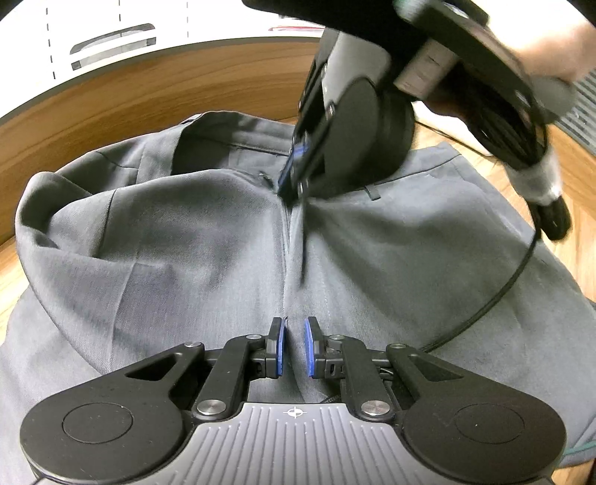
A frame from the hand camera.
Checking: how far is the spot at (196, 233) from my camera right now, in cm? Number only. 15.8
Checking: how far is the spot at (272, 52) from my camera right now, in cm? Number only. 31.6
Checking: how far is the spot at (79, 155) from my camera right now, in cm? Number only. 23.6
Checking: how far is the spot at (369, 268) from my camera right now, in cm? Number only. 16.6
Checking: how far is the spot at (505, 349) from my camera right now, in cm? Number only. 13.7
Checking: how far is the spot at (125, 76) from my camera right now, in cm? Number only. 22.1
